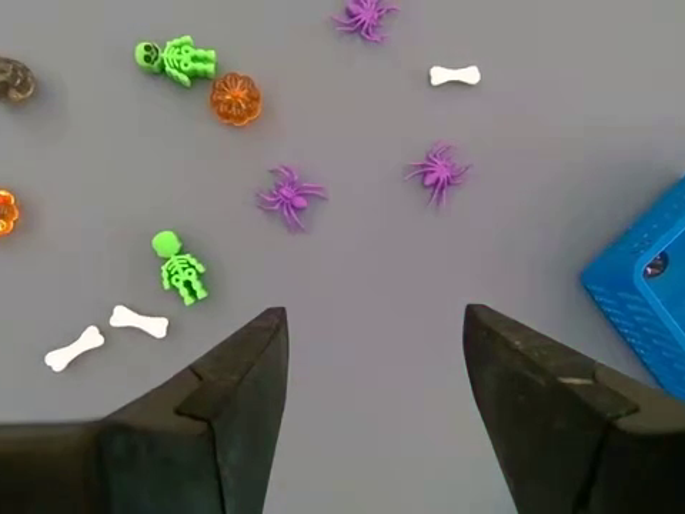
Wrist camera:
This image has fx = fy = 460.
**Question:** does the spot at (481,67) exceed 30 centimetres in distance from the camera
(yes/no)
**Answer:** no

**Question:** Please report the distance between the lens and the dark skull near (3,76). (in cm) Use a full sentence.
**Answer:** The camera sees the dark skull near (3,76) at a depth of 19.1 centimetres.

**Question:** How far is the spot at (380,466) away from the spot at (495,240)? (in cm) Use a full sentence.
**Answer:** A straight line from the spot at (380,466) to the spot at (495,240) would be 12.6 centimetres long.

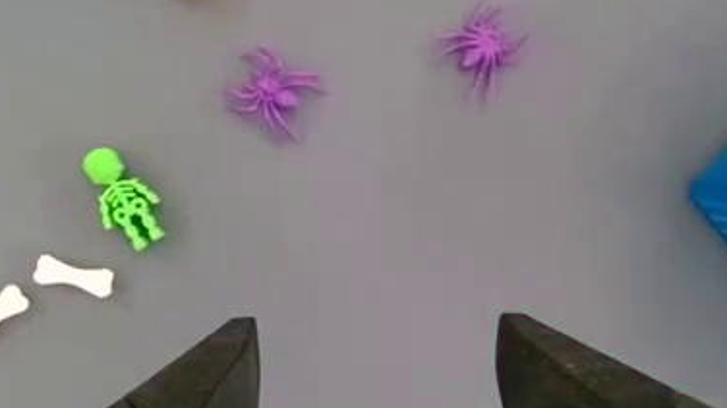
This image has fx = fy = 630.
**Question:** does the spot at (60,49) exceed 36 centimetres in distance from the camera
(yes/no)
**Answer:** no

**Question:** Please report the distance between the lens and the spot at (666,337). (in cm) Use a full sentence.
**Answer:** The camera sees the spot at (666,337) at a depth of 23.6 centimetres.

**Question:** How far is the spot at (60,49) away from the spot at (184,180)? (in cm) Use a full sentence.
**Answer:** A straight line from the spot at (60,49) to the spot at (184,180) would be 5.8 centimetres long.

